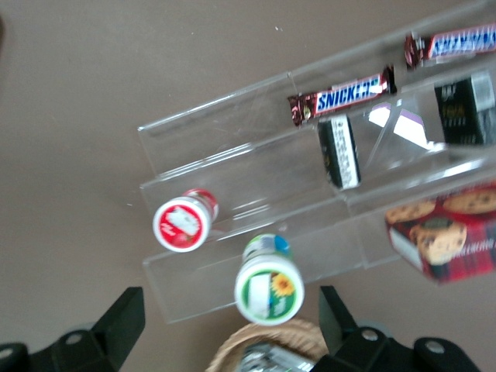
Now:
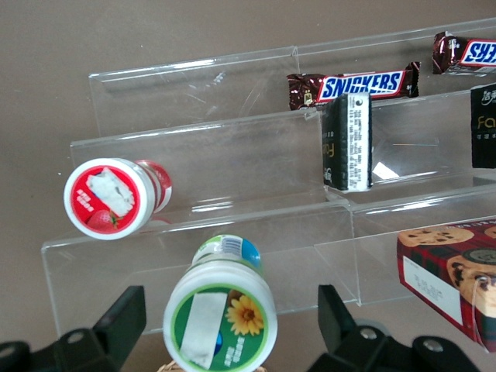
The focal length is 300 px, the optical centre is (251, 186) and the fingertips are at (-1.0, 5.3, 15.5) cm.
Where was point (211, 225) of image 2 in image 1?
[251, 229]
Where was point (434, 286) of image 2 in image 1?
[407, 247]
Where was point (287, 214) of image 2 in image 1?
[303, 212]
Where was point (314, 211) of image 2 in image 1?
[321, 207]
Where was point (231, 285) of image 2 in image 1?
[271, 269]
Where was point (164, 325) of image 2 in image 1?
[236, 299]
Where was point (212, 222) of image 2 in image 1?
[252, 227]
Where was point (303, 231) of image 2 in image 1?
[316, 221]
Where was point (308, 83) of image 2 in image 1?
[305, 100]
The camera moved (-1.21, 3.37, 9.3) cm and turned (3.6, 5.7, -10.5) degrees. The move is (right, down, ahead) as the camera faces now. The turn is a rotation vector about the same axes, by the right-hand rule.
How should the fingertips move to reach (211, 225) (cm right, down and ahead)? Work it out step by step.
Match in image 1: (251, 229)
Lens distortion: small
With the camera's turn undone = (251, 229) rotated by (-3.6, -5.7, 10.5) degrees = (211, 245)
Parallax in y = 245 - 225 = 20 px
Pixels from centre = 245 - 186 = 59 px
Depth = (focal length * move down - pixels from centre * move ahead) / parallax = (300 * 3.37 - 59 * 9.3) / 20 = (1011 - 548.7) / 20 = 462.3 / 20 = 23.1 cm
Right of the camera = (x - centre x) * depth / focal length = (211 - 251) * 23.1 / 300 = -3.1 cm
Down from the camera = (y - centre y) * depth / focal length = (225 - 186) * 23.1 / 300 = 3.0 cm
From the fingertips = (right, down, depth) - fingertips = (-3.1, 3.0, 23.1) - (-1.0, 5.3, 15.5) = (-2.1, -2.3, 7.6) cm
Between the fingers? no
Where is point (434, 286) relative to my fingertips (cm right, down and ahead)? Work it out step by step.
Match in image 1: (407, 247)
Lens distortion: small
With the camera's turn undone = (407, 247) rotated by (-3.6, -5.7, 10.5) degrees = (358, 288)
Parallax in x = 358 - 434 = -76 px
Pixels from centre = 358 - 251 = 107 px
Depth = (focal length * move right - pixels from centre * move ahead) / parallax = (300 * (-1.21) - 107 * 9.3) / (-76) = (-363 - 995.1) / (-76) = -1358.1 / (-76) = 17.9 cm
Right of the camera: about 11.1 cm
Down from the camera: about 6.1 cm
From the fingertips = (right, down, depth) - fingertips = (11.1, 6.1, 17.9) - (-1.0, 5.3, 15.5) = (12.1, 0.8, 2.4) cm
Between the fingers? no
